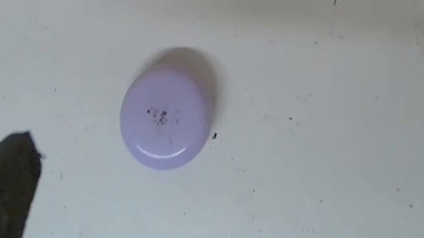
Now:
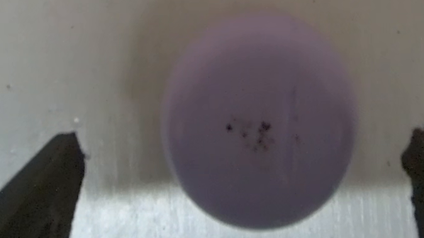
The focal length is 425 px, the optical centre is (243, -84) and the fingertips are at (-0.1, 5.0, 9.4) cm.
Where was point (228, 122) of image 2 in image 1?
[148, 108]
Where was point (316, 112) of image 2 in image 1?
[188, 109]
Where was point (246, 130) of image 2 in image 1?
[155, 113]
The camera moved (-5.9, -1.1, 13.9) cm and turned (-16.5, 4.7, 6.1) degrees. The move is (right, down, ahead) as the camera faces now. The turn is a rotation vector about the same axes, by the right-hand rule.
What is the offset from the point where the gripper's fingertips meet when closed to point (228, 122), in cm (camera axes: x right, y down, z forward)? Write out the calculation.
Match in image 1: (148, 108)
Lens distortion: small
Without the rotation = (148, 108) rotated by (16.5, -4.7, -6.1) degrees = (134, -13)
Disparity in y = -13 - 122 = -135 px
Pixels from centre = -13 - (-84) = 71 px
Depth = (focal length * move down - pixels from centre * move ahead) / disparity = (425 * (-1.1) - 71 * 13.9) / (-135) = (-467.5 - 986.9) / (-135) = -1454.4 / (-135) = 10.8 cm
Right of the camera ≈ -0.4 cm
Down from the camera ≈ 4.9 cm
Offset = (right, down, depth) - fingertips = (-0.4, 4.9, 10.8) - (-0.1, 5.0, 9.4) = (-0.3, -0.1, 1.4) cm
If I closed now, would that point be between the fingertips? maybe
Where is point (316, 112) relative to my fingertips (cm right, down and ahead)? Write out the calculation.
Match in image 1: (188, 109)
Lens distortion: small
Without the rotation = (188, 109) rotated by (16.5, -4.7, -6.1) degrees = (171, -17)
Disparity in x = 171 - 316 = -145 px
Pixels from centre = 171 - 243 = -72 px
Depth = (focal length * move right - pixels from centre * move ahead) / disparity = (425 * (-5.9) - (-72) * 13.9) / (-145) = (-2507.5 - (-1000.8)) / (-145) = -1506.7 / (-145) = 10.4 cm
Right of the camera ≈ 1.8 cm
Down from the camera ≈ 4.5 cm
Offset = (right, down, depth) - fingertips = (1.8, 4.5, 10.4) - (-0.1, 5.0, 9.4) = (1.9, -0.5, 1.0) cm
If I closed now, would that point be between the fingertips? maybe
